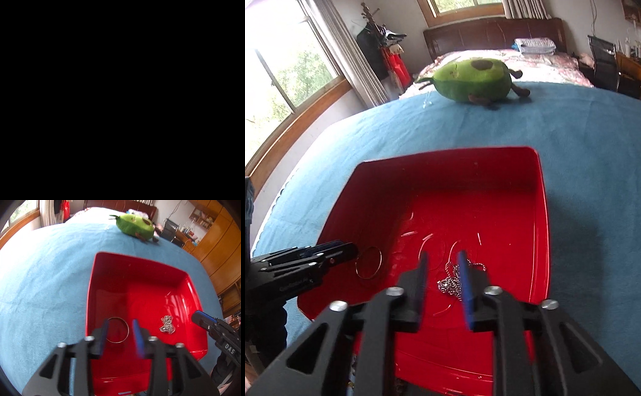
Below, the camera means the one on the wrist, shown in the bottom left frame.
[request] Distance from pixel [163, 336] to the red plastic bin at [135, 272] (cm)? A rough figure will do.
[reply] 15cm.
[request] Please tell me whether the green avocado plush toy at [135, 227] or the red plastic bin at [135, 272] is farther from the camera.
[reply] The green avocado plush toy.
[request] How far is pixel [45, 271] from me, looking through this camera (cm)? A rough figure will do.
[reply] 17cm.
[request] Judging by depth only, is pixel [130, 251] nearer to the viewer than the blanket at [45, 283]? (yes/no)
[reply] No.
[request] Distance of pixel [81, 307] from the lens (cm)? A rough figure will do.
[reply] 16cm.
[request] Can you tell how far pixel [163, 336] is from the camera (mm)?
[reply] 171mm.
